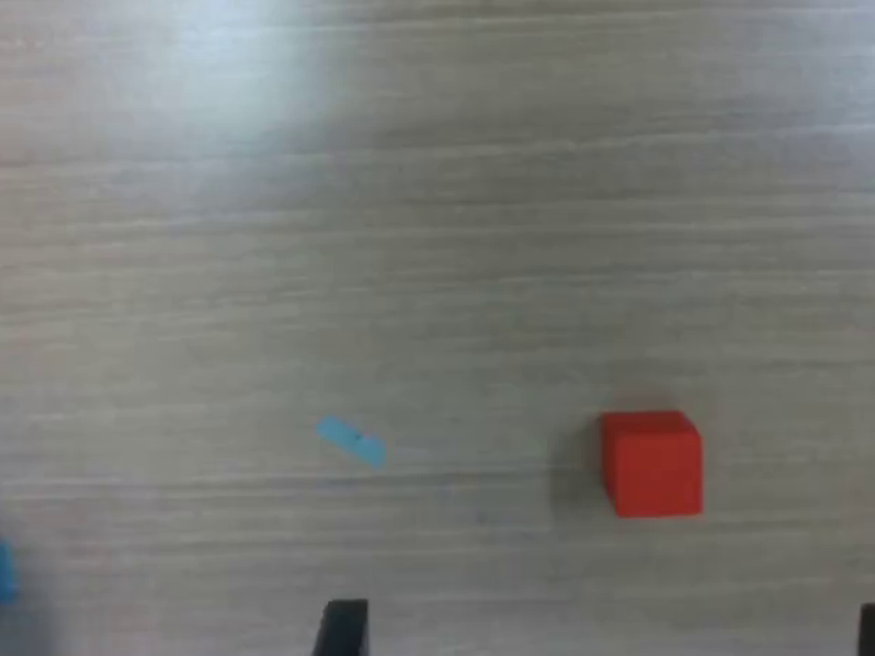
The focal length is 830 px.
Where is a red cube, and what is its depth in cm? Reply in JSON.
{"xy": [651, 450], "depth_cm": 24.7}
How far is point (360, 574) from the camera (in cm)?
28.1
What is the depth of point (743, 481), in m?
0.27
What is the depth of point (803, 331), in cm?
26.5
